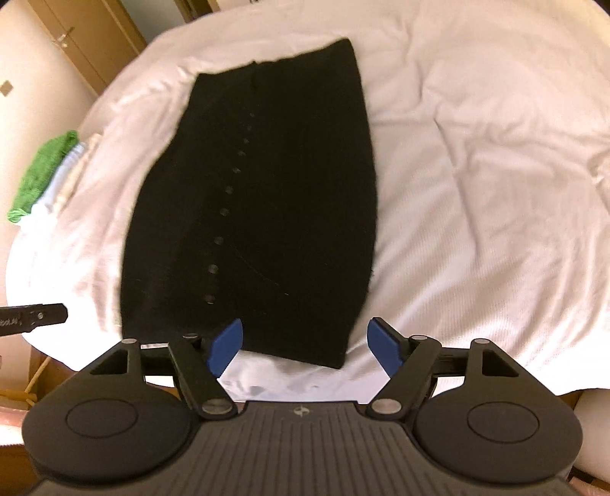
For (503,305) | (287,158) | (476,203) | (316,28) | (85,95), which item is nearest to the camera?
(503,305)

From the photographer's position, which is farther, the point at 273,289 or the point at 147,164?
the point at 147,164

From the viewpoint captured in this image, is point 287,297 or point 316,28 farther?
point 316,28

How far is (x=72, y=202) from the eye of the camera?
527 mm

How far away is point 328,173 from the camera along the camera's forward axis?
37.7cm

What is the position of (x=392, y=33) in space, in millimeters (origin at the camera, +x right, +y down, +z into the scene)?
(227, -585, 536)

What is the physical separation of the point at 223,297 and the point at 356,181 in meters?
0.229

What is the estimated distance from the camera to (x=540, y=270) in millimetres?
258

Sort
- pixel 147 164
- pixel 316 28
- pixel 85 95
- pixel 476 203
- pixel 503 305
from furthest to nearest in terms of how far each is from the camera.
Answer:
pixel 85 95 → pixel 316 28 → pixel 147 164 → pixel 476 203 → pixel 503 305

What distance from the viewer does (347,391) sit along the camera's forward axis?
0.938ft

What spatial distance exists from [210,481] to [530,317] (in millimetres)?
355

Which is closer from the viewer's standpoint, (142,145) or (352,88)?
(352,88)

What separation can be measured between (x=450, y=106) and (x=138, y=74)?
1009 mm

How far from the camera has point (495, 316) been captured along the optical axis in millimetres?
270

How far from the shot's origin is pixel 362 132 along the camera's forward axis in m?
0.400

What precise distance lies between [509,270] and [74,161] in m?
0.939

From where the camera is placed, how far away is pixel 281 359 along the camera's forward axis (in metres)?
0.312

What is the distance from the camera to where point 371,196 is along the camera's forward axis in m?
0.353

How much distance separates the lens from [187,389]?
0.064m

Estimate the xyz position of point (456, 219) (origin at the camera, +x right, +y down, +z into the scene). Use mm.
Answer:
(190, -51, 316)

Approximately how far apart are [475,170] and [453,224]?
0.111 metres

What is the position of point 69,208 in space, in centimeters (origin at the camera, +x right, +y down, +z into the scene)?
(-58.0, -12.8, 51.8)

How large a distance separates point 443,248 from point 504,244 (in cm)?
8.4
